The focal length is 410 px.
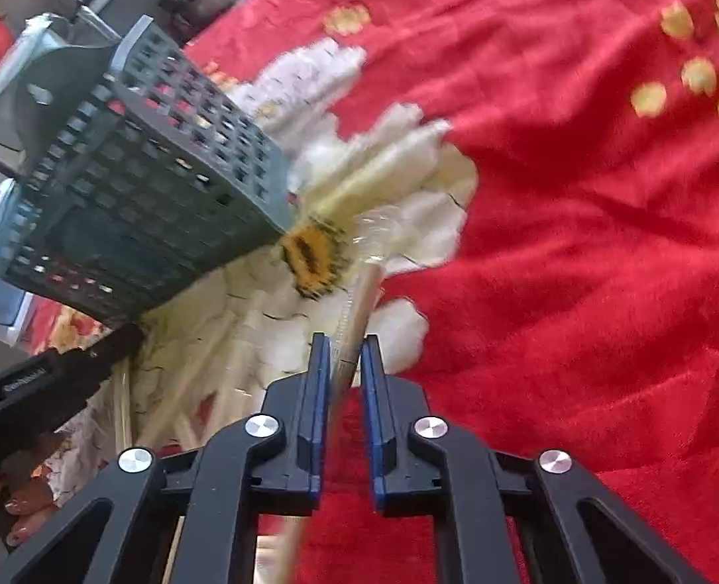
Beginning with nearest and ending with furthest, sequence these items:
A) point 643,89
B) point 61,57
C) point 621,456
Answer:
point 621,456 < point 643,89 < point 61,57

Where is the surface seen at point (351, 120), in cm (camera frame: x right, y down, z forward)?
(-0.4, -9.3, 20.8)

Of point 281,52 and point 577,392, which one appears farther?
point 281,52

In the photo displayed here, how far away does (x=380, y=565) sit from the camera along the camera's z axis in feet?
0.394

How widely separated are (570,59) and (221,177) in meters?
0.166

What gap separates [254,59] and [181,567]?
36.7 cm

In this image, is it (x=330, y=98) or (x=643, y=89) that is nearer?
(x=643, y=89)

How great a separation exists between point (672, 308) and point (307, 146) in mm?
202

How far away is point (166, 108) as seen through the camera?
145mm

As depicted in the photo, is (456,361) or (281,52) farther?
(281,52)

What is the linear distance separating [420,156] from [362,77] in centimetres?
9.0

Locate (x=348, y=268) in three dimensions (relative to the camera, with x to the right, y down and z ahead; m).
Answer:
(-0.005, -0.010, 0.175)

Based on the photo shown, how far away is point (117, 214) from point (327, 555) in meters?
0.178

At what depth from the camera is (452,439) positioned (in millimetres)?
76

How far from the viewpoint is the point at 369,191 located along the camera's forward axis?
0.562 feet

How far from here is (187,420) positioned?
0.193 metres

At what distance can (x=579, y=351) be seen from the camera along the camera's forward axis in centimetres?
11.4

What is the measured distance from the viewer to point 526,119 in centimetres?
14.2

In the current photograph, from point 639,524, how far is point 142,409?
9.83 inches

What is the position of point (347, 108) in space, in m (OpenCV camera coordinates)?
(-0.006, -0.103, 0.213)

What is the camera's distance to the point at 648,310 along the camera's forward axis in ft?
0.339

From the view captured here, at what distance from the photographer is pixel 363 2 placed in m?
0.252

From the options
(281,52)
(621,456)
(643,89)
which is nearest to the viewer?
(621,456)
